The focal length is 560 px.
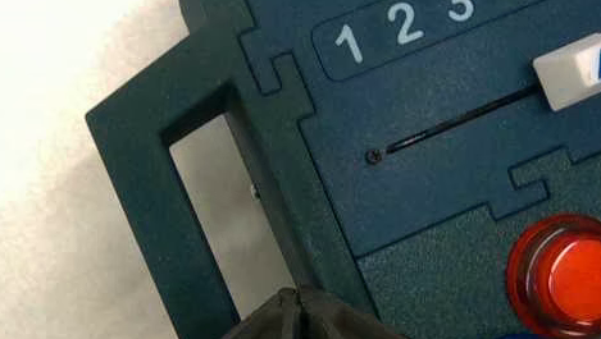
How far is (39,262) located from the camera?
0.675 feet

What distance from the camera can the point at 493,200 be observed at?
143 millimetres

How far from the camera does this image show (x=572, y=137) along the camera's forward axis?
148 millimetres

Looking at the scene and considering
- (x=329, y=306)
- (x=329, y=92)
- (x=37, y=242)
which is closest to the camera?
(x=329, y=306)

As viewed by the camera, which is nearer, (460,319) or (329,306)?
(329,306)

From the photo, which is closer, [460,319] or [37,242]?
[460,319]

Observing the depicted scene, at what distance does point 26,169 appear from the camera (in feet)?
0.68

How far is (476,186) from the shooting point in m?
0.14

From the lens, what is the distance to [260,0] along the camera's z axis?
0.14 m

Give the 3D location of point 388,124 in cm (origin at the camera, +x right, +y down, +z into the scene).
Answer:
(2.2, -1.1, 14.1)

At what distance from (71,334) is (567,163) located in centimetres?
18.0

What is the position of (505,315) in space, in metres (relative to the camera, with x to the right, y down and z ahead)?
(0.052, 0.037, 0.142)

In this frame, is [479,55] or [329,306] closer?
[329,306]

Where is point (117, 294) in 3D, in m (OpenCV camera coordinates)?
(-0.072, 0.049, 0.210)

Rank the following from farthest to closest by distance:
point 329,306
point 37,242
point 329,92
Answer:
point 37,242
point 329,92
point 329,306

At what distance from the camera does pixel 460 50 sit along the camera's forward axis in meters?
0.14

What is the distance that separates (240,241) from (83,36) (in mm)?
101

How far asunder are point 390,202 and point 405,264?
0.052 feet

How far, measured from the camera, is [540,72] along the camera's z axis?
0.14m

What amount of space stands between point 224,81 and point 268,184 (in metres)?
0.03

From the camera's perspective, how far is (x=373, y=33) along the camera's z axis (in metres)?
0.14

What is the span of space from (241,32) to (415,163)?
0.175 ft

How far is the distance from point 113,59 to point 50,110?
0.03 meters
